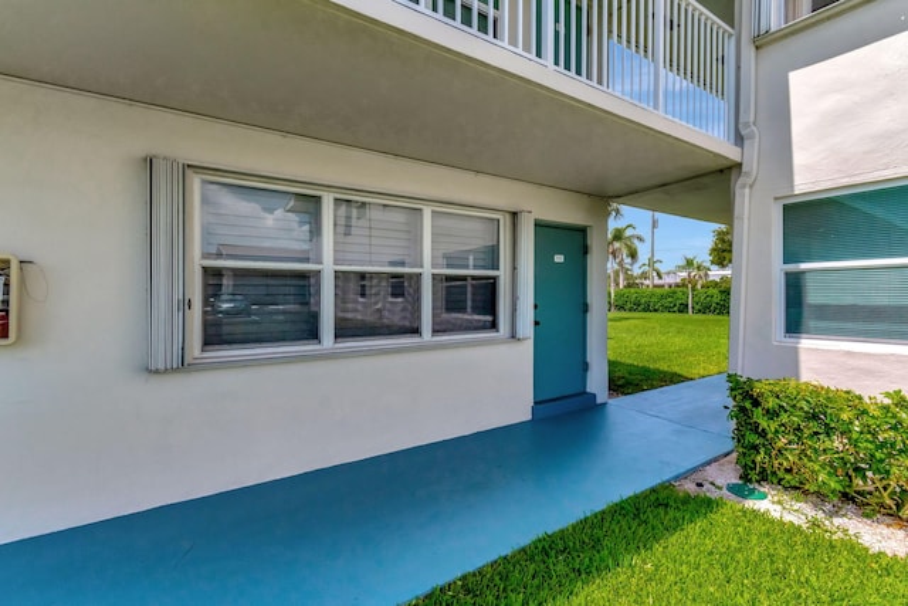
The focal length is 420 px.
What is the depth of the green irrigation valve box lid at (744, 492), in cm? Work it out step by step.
Opposite edges: (726, 484), (766, 498)
Physical size ≈ 31.8 cm
Size in pixels = sqrt((766 - 726)^2 + (498 - 484)^2) = 42 px
Depth = focal length * physical size / size in pixels = 420 * 31.8 / 42 = 318.0 cm
